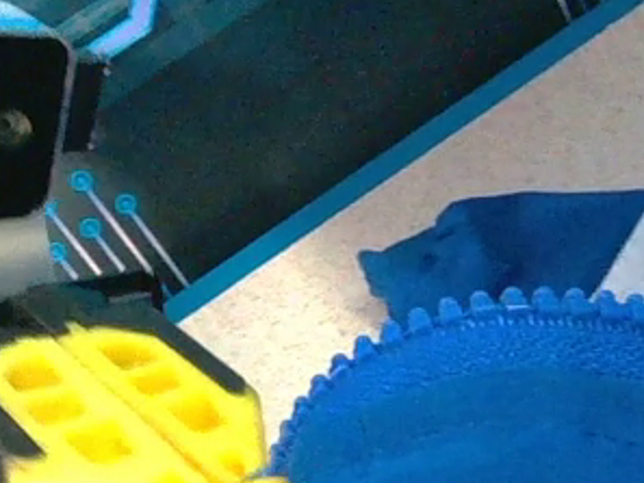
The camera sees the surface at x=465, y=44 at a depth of 76.2 centimeters.
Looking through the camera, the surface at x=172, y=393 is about 15.7 centimeters away.
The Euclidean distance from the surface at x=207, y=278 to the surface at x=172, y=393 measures 60.1 centimeters.
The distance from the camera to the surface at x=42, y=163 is 17.7 centimeters.
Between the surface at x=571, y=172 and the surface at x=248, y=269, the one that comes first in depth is the surface at x=571, y=172.
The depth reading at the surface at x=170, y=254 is 75.1 centimeters.
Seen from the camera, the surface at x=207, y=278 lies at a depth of 75.3 centimeters.
